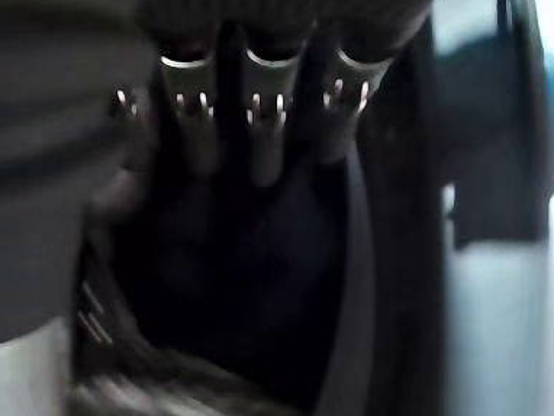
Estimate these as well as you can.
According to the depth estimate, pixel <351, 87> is 109 mm from the camera.
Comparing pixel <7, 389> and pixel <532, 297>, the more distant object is pixel <532, 297>.
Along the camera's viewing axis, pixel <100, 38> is 57 mm out.
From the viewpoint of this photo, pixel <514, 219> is 111 mm away.
